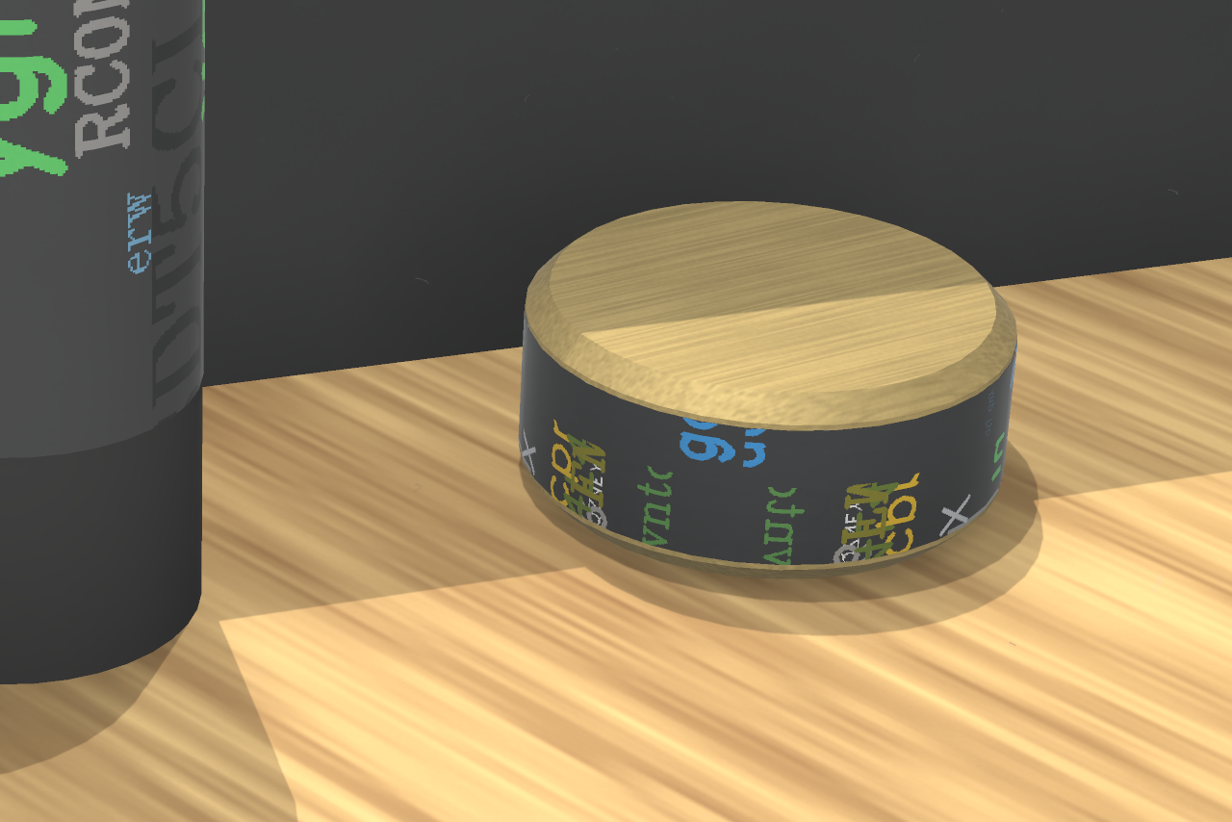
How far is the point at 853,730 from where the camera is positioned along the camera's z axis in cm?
61.3

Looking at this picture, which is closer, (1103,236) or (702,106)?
(702,106)

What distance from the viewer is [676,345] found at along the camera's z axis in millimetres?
653

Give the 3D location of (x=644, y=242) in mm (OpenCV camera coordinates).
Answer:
(5, -30, 689)

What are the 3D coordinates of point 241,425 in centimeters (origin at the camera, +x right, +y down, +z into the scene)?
(-6.7, 0.3, 69.5)

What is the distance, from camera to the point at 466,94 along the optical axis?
27.61 inches

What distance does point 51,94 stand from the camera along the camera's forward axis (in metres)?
0.569

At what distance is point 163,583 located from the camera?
2.034 ft

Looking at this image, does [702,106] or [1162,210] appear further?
[1162,210]

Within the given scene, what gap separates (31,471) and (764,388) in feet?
0.401

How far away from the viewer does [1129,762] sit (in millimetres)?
609

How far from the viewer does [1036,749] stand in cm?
61.1

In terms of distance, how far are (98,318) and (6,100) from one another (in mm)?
39

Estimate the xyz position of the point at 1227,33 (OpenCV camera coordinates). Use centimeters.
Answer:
(11.8, -7.3, 75.8)

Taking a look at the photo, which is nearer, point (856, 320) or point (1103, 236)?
point (856, 320)

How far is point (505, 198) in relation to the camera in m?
0.714

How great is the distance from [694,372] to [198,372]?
8.3 cm

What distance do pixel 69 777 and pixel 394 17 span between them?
16.5 centimetres

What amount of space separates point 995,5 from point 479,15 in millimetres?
104

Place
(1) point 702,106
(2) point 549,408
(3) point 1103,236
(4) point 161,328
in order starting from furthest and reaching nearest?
(3) point 1103,236
(1) point 702,106
(2) point 549,408
(4) point 161,328

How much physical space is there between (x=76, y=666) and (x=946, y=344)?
0.511ft

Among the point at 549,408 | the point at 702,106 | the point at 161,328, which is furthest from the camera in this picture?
the point at 702,106

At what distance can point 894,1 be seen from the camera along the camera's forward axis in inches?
28.60
